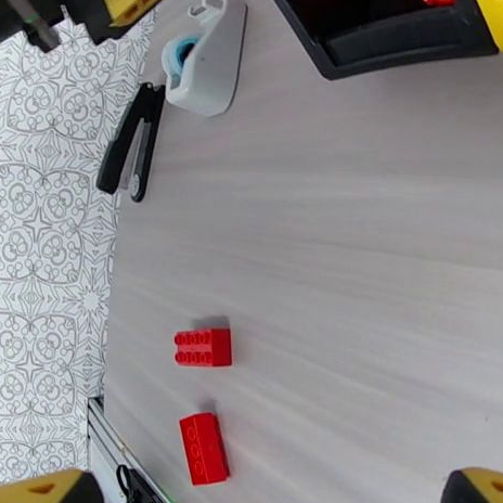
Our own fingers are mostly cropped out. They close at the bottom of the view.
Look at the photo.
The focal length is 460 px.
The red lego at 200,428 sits 0.307 m from the gripper's fingertips.
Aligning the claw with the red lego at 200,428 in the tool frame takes 0.072 m to the left and 0.206 m down.
